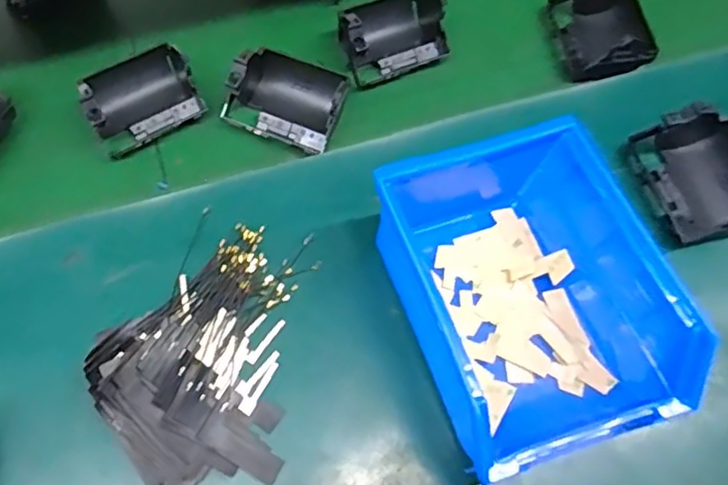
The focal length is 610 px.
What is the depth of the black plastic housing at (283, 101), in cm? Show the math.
Opposite edges: (227, 79), (338, 119)
Actual size ≈ 7.6 cm
Size in pixels = √((338 - 227)² + (119 - 79)²) = 118 px
Distance from the camera = focal length × actual size / size in pixels = 610 × 7.6 / 118 = 39.3 cm
